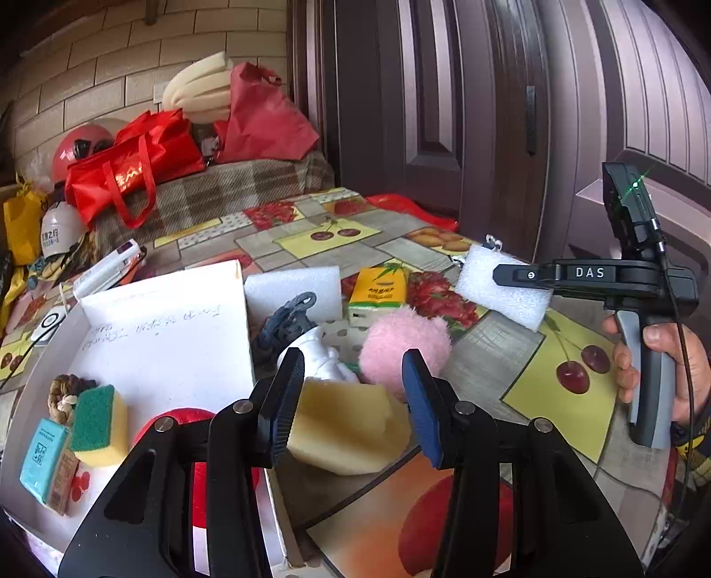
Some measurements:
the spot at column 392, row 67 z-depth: 0.674 meters
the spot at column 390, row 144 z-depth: 0.827 meters
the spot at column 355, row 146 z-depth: 0.801 meters
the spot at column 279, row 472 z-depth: 0.134 meters
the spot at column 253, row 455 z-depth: 0.065 meters
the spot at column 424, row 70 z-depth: 0.600 meters
